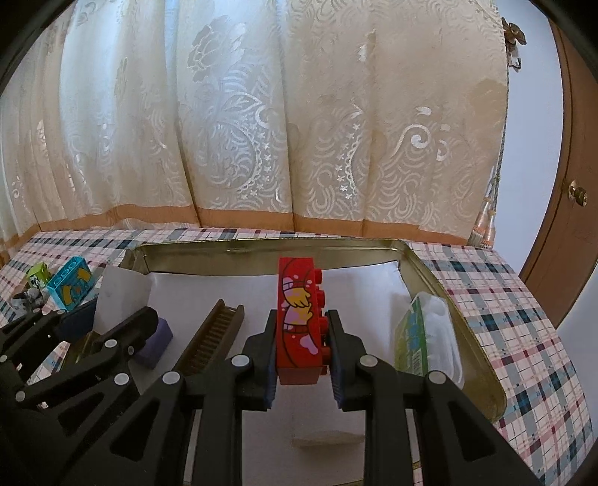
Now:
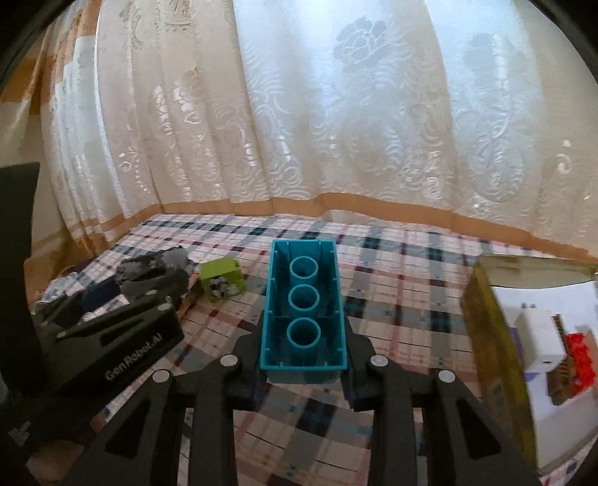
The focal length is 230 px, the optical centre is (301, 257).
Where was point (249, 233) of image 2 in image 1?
[70, 243]
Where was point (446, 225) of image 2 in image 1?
[191, 219]
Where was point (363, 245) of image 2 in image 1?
[117, 246]
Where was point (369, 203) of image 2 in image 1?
[137, 209]
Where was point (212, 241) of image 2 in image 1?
[51, 252]
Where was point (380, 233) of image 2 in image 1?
[136, 234]
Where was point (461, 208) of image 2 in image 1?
[200, 200]
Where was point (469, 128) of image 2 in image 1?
[188, 124]
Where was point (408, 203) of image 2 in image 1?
[157, 205]
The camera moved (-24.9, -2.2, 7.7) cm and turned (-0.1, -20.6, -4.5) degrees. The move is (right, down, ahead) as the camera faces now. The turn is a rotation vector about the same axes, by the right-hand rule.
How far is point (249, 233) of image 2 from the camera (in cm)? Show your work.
Same point in image 1: (70, 243)
Lens distortion: too large to triangulate
Depth by eye: about 34.2 cm
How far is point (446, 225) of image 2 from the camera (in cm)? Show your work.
Same point in image 1: (191, 219)
Lens distortion: too large to triangulate
Depth by eye: about 28.3 cm
